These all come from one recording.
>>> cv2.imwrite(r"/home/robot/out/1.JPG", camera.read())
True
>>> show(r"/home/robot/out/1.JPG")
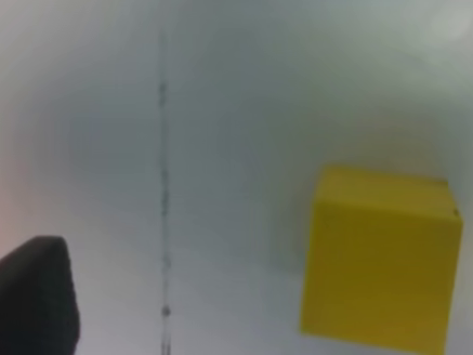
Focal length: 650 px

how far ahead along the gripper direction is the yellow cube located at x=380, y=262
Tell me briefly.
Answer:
About 2.1 inches along the axis.
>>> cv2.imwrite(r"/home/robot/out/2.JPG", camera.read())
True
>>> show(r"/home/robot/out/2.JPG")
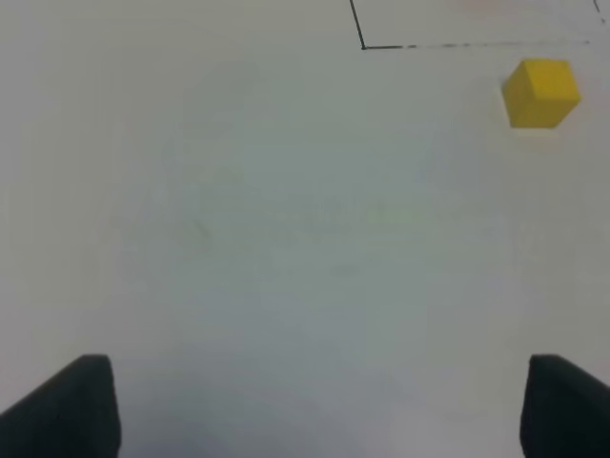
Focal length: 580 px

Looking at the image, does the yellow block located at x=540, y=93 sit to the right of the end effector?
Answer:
yes
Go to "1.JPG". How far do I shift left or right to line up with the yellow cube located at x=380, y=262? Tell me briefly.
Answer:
Just about 0.6 inches right.
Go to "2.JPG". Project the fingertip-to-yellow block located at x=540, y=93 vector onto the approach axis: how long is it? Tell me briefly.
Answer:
Looks like 13.9 inches.
